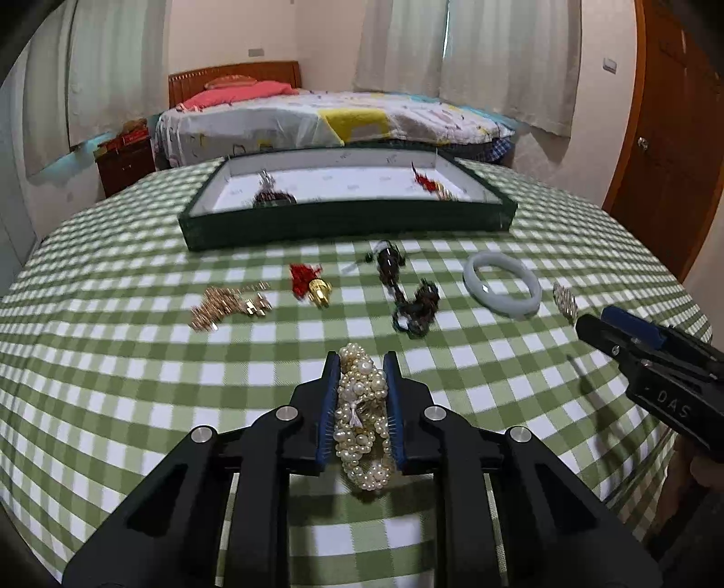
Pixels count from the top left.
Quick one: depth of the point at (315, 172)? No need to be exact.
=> 37 cm
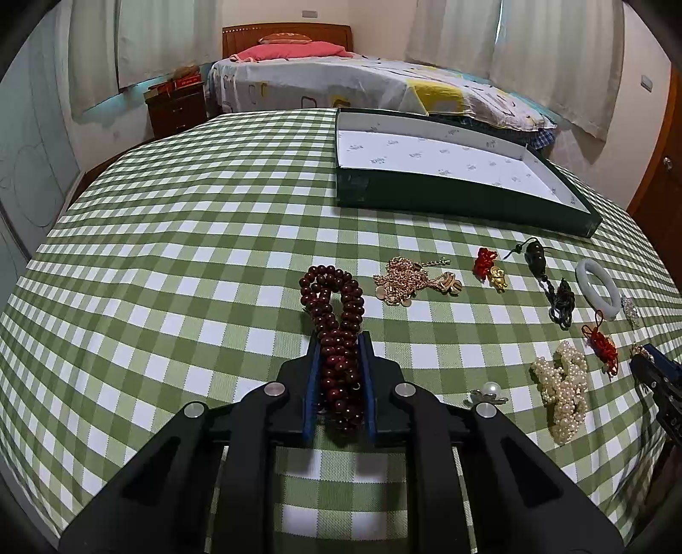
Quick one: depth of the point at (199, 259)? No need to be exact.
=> 16 cm
